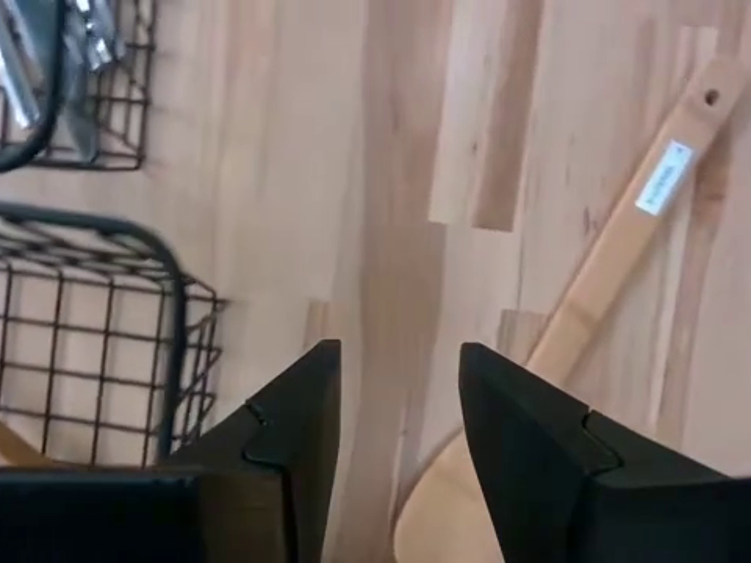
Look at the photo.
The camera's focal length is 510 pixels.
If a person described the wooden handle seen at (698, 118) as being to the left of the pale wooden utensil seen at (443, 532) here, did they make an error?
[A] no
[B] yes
B
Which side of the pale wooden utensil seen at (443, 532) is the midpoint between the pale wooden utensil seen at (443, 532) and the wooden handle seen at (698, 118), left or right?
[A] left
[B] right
B
